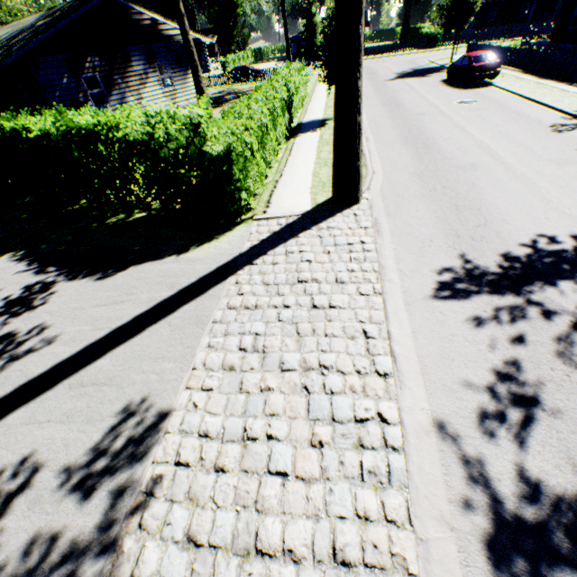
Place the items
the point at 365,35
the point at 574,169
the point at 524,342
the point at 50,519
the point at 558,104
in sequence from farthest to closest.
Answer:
the point at 365,35, the point at 558,104, the point at 574,169, the point at 524,342, the point at 50,519

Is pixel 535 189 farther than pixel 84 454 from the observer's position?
Yes

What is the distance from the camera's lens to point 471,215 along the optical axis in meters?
7.36

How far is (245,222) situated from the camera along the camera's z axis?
8477 millimetres

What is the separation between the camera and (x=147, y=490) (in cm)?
352

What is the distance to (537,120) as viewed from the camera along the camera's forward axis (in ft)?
41.4

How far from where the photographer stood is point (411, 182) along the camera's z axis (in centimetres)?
922

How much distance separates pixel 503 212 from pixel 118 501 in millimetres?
9565

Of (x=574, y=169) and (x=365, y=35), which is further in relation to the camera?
(x=365, y=35)

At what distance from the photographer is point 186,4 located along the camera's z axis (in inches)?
2008

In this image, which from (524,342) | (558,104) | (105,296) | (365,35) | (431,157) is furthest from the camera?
(365,35)

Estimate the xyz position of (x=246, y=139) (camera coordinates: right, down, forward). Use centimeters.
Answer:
(-120, -427, 826)

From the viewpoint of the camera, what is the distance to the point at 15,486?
12.2ft

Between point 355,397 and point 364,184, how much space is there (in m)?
7.34

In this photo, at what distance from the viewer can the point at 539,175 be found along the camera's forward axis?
28.4 ft

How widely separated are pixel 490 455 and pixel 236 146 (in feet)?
26.0

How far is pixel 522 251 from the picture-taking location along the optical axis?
6.08 metres

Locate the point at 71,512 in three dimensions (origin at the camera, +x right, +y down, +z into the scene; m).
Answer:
(-2.59, 2.67, 3.44)

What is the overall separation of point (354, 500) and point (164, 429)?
8.69 feet

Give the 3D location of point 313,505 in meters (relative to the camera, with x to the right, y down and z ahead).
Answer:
(0.27, 2.39, 3.18)

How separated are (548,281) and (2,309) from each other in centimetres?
1145

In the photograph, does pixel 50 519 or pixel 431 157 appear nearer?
pixel 50 519

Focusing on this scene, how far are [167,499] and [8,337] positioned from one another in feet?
16.8
